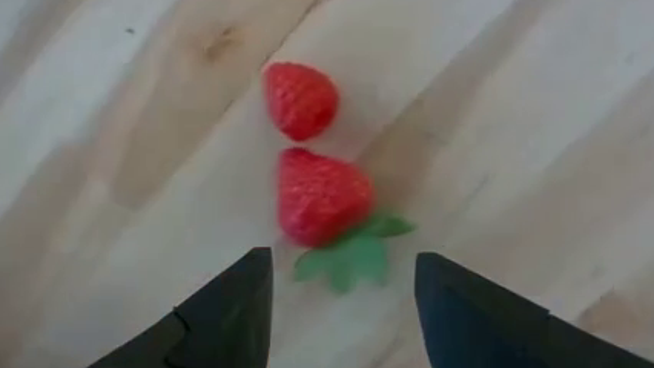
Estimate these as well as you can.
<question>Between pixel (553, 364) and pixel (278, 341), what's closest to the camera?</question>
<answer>Pixel (553, 364).</answer>
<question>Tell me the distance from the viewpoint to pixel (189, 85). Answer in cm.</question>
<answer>17.8 cm.</answer>
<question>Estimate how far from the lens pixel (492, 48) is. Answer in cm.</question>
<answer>16.4 cm.</answer>
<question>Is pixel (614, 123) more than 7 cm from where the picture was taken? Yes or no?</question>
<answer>Yes.</answer>
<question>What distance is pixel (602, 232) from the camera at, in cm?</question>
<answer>16.8 cm.</answer>
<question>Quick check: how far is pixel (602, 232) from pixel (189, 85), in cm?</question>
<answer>15.0 cm.</answer>
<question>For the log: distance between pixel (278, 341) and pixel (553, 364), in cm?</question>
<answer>14.0 cm.</answer>
